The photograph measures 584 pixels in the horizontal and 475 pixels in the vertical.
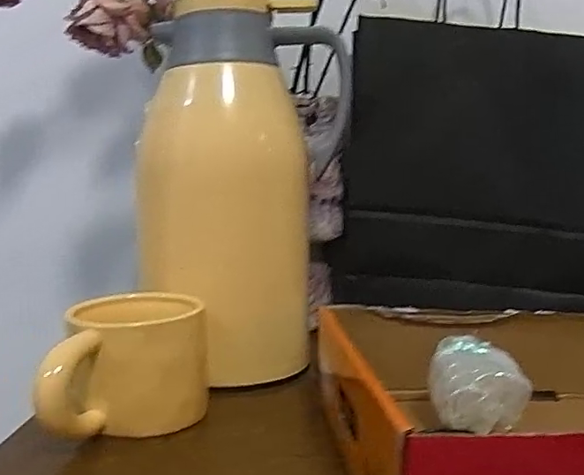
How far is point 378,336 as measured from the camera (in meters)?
0.463

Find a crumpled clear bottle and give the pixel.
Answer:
(477, 381)

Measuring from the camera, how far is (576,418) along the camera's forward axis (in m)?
0.443

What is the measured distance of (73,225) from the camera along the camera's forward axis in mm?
791

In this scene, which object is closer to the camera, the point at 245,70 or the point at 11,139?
the point at 245,70

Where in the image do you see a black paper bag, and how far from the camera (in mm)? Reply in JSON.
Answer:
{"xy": [477, 169], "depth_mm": 623}

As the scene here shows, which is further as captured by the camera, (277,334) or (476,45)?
(476,45)

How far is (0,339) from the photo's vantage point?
0.821 metres

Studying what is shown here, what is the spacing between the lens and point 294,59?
663 millimetres

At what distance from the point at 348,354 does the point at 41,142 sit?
59.5 centimetres

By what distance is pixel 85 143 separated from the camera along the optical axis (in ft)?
2.558

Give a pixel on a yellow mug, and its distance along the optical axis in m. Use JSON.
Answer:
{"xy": [133, 364], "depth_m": 0.392}

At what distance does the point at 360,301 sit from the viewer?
0.646 meters

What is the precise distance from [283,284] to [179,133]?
141mm

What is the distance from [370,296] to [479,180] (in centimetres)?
15.8

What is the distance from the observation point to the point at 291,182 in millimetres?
506

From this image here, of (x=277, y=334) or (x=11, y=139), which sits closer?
(x=277, y=334)

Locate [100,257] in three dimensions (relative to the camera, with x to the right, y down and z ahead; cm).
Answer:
(-23.5, 1.8, 79.0)

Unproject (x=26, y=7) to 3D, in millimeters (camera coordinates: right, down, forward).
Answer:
(-333, -319, 773)

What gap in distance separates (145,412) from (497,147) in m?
0.418

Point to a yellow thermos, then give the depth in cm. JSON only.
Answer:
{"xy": [226, 214], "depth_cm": 48.1}
